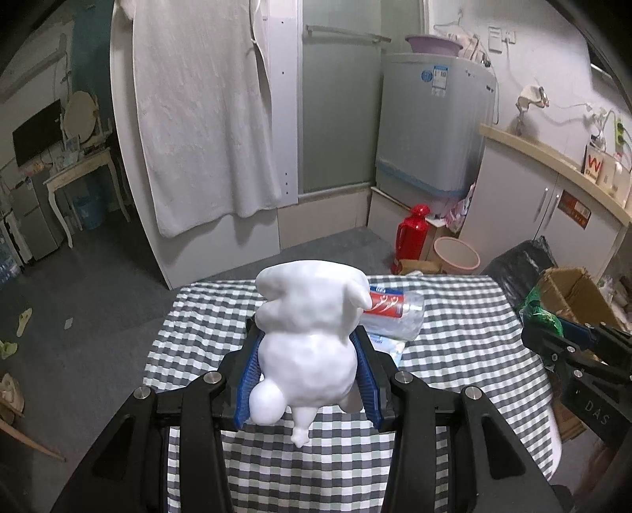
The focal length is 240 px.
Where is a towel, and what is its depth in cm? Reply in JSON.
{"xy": [211, 137], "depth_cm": 75.9}
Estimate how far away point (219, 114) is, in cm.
71.6
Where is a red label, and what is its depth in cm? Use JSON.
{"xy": [387, 305], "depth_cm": 27.4}
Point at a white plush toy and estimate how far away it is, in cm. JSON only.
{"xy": [310, 314], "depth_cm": 8.4}
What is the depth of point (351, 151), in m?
1.16
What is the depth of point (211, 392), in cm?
6.8
